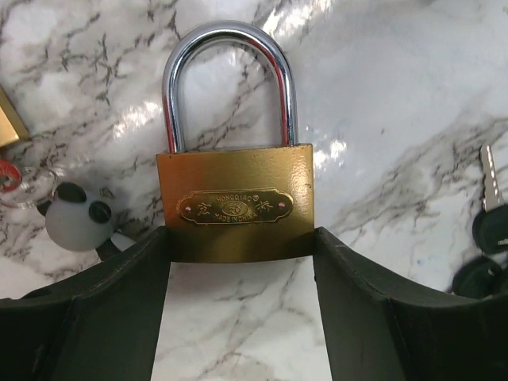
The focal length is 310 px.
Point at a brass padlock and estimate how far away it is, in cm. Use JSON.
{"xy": [239, 205], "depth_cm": 13.3}
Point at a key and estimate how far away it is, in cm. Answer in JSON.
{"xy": [490, 221], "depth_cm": 16.7}
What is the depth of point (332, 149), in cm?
15.0
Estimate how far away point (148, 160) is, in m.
0.141
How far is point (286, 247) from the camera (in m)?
0.139
